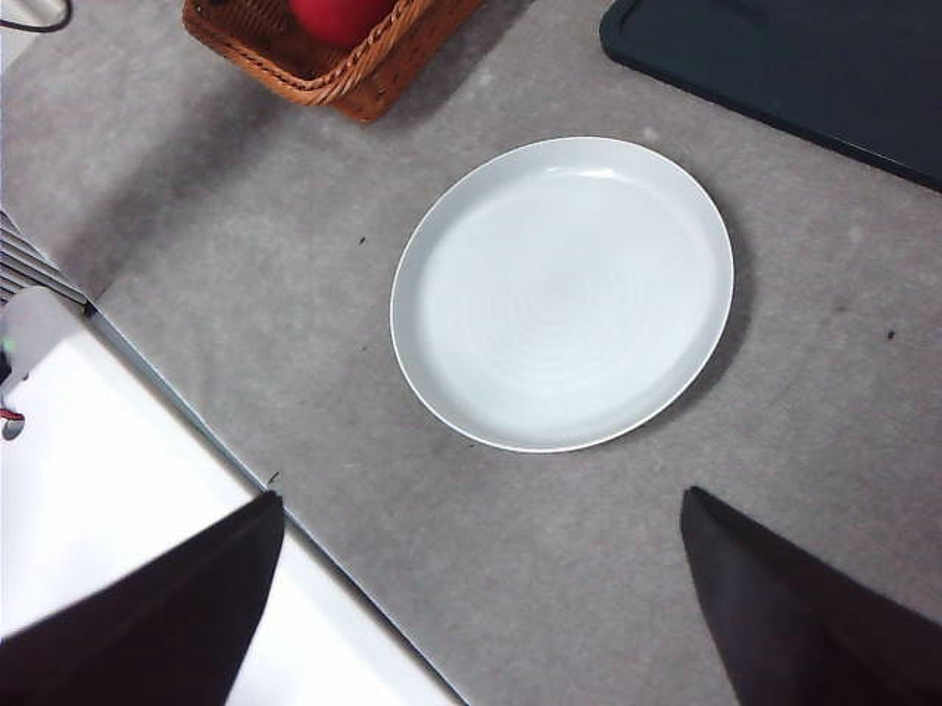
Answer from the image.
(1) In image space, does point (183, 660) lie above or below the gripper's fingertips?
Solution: below
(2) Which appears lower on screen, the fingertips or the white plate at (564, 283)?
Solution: the fingertips
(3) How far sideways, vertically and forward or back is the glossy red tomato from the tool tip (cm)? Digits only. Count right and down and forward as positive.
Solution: (-9.4, -11.5, 38.9)
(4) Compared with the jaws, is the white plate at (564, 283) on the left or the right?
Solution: right
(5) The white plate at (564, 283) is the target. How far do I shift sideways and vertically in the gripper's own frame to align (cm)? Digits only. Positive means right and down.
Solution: (4.5, 2.6)
